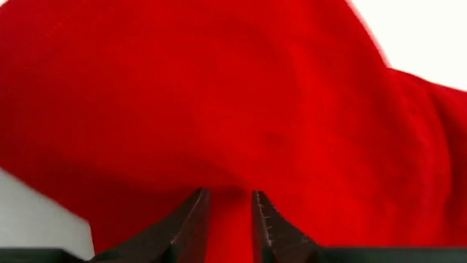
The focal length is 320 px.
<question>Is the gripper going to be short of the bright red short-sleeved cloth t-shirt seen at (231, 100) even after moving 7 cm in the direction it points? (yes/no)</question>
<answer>No.</answer>
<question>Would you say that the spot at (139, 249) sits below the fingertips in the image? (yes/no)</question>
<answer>Yes.</answer>
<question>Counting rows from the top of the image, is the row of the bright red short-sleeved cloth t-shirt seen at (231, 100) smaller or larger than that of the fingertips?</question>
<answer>Smaller.</answer>
